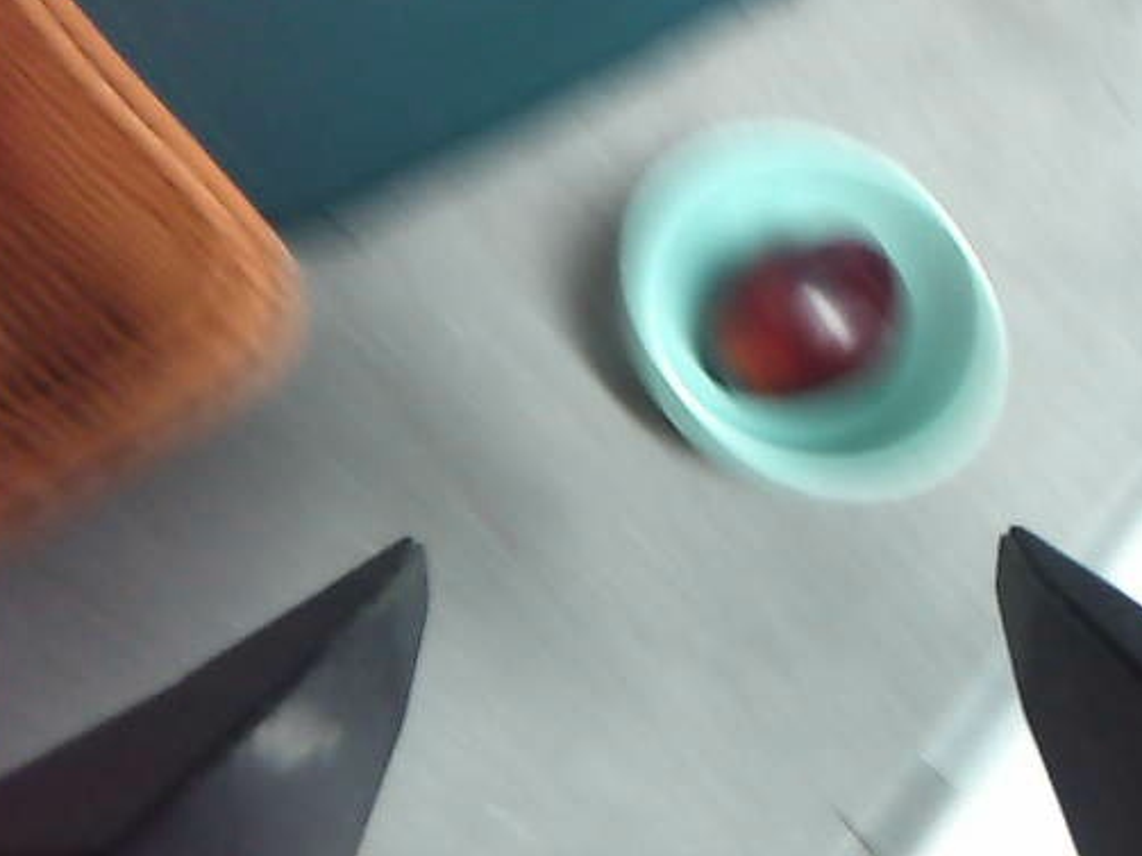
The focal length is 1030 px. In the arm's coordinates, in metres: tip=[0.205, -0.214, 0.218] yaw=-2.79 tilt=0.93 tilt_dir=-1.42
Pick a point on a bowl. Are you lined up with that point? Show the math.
Bowl: at (947, 405)
Going straight down, the gripper lands at: (540, 776)
Gap right in the image ≈ 0.112 m
Gap up in the image ≈ 0.104 m
Image right, in the arm's axes = (cos(yaw), sin(yaw)) = (cos(-2.79), sin(-2.79)) = (-0.939, -0.344)
Image up, in the arm's axes = (-sin(yaw), cos(yaw)) = (0.344, -0.939)
Move = gap right × image right + gap up × image up = 0.112 × (-0.939, -0.344) + 0.104 × (0.344, -0.939) = (-0.069, -0.136) m
Goal = tip + move = (0.205, -0.214) + (-0.069, -0.136) = (0.136, -0.350) m
Distance to move = √((-0.069)² + (-0.136)²) = 0.153 m
Lined up (within 0.02 m)? 0.153 ≥ 0.02, so no
